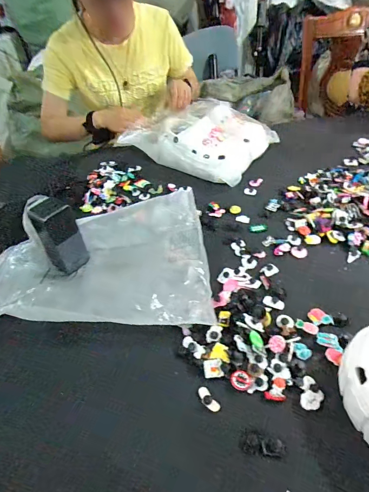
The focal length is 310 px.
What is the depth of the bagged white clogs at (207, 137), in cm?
81.1
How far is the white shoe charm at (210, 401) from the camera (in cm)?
38.9
